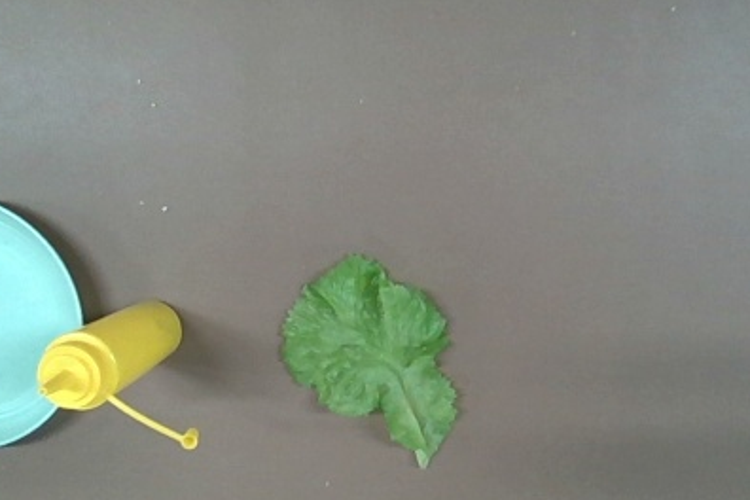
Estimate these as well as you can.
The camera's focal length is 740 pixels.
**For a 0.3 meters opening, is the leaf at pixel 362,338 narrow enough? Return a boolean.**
true

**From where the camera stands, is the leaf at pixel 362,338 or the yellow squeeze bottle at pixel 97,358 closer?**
Comparing how far the leaf at pixel 362,338 and the yellow squeeze bottle at pixel 97,358 are from the camera, the nearer is the yellow squeeze bottle.

